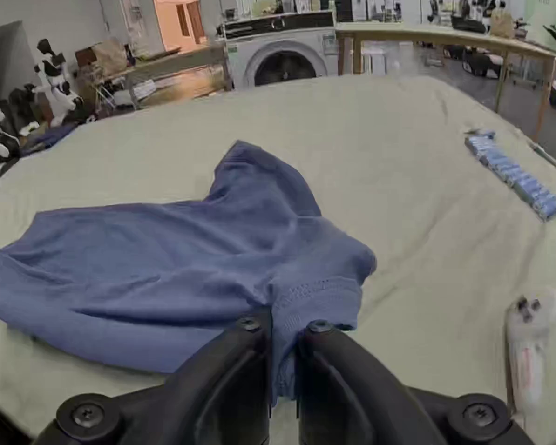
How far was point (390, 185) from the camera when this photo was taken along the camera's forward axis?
0.40 meters

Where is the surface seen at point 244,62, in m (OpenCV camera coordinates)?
(-0.188, -0.861, 1.246)

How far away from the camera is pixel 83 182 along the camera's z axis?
57.6 centimetres

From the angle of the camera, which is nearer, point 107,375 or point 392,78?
point 107,375

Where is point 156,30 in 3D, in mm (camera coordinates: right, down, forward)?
(-2926, -4429, 4665)

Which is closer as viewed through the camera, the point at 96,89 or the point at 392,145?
the point at 392,145

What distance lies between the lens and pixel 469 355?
19.8 centimetres

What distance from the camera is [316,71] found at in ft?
4.19

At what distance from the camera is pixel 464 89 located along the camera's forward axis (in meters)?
2.35

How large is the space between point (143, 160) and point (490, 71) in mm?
4269

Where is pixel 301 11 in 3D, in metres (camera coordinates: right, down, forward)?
(0.120, -1.116, 1.102)

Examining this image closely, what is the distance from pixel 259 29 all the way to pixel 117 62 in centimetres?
98.1

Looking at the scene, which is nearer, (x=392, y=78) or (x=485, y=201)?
(x=485, y=201)

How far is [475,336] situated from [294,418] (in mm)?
196

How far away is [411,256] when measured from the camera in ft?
0.97

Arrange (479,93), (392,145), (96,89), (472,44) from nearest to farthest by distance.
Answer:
(392,145) → (472,44) → (479,93) → (96,89)

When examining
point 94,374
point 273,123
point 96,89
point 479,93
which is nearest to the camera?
point 94,374

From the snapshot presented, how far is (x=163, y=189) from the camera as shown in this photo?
487 millimetres

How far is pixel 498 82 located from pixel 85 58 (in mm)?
7090

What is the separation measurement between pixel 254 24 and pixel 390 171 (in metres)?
1.18

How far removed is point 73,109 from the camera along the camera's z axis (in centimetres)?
281.2

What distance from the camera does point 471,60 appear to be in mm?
2579

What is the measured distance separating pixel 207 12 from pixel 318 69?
5323 mm
